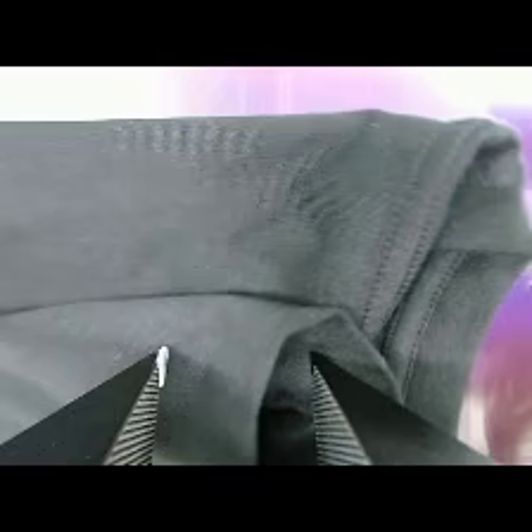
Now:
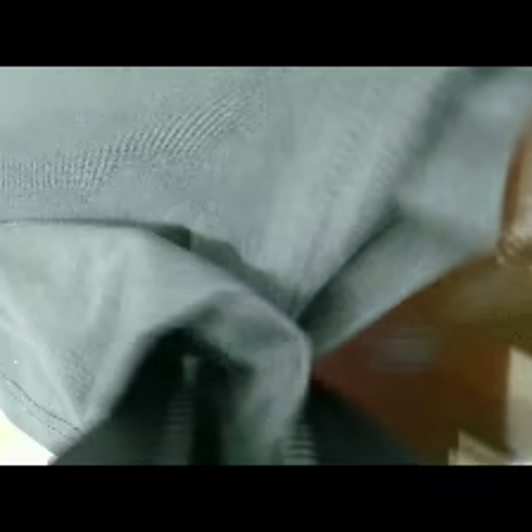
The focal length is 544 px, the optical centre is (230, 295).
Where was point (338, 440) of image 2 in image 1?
on the gripper
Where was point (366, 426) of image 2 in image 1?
on the gripper
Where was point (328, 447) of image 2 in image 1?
on the gripper
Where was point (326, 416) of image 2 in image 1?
on the gripper
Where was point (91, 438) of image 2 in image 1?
on the gripper
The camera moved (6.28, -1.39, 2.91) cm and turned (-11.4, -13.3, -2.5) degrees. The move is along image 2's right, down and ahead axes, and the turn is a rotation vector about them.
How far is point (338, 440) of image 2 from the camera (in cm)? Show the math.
In image 1: it moves with the camera, so can't triangulate
Depth ≈ 10.9 cm
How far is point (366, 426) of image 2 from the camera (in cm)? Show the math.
In image 1: it moves with the camera, so can't triangulate
Depth ≈ 11.5 cm
